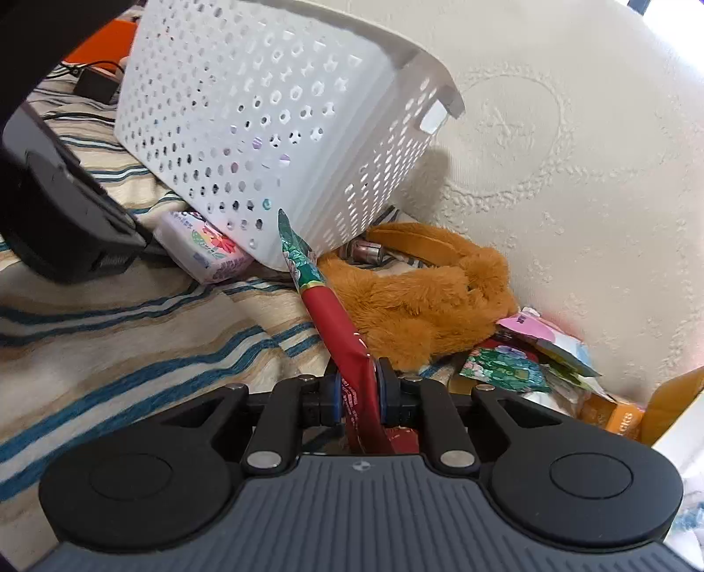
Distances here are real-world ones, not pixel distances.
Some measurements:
<question>how far point column 559, row 255 from point column 311, row 142
No need to be exact.</question>
<answer>Approximately 27 centimetres.</answer>
<question>Point column 261, row 46 — depth? No need to be exact.</question>
<answer>Approximately 16 centimetres.</answer>
<question>Point column 311, row 142 and point column 456, row 103: which of them is farther from the lens?</question>
<answer>Point column 456, row 103.</answer>
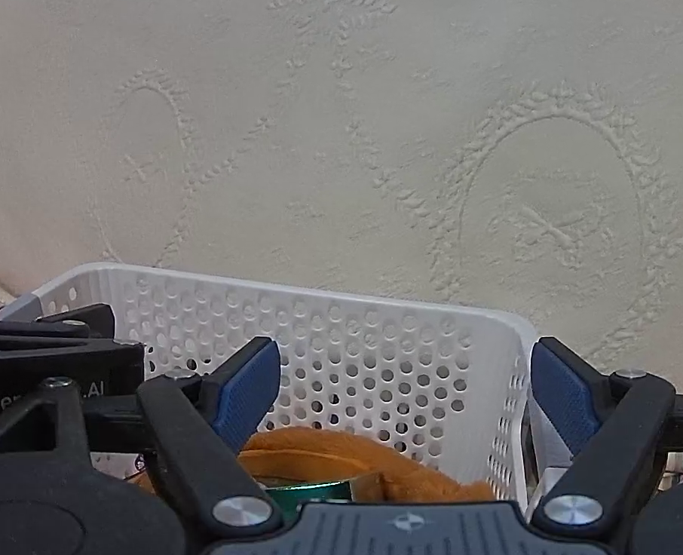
<question>how far point column 308, row 245 from point column 245, row 314
No need to be exact.</question>
<answer>Approximately 10 centimetres.</answer>
<question>Point column 400, row 208 — depth? No need to be exact.</question>
<answer>Approximately 42 centimetres.</answer>
<question>Point column 554, row 208 and point column 308, row 245: which of them is farther from the lens?</question>
<answer>Point column 308, row 245.</answer>
